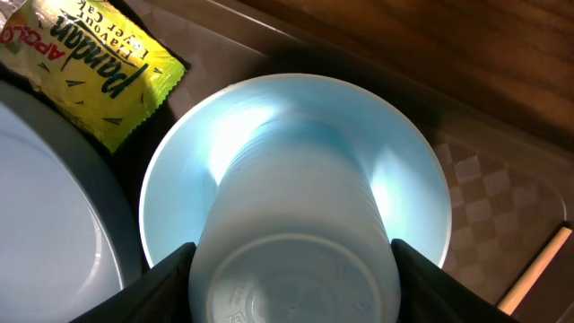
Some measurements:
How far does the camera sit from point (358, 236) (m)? It's about 0.071 m away.
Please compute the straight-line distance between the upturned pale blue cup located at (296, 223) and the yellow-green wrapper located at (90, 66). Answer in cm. 13.1 cm
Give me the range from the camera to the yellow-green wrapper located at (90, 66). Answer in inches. It's about 5.4 in away.
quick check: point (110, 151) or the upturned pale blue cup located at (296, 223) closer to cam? The upturned pale blue cup located at (296, 223), I think.
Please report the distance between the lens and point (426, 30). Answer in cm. Around 13.7 cm.
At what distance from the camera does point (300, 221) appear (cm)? 6.9 cm, roughly.
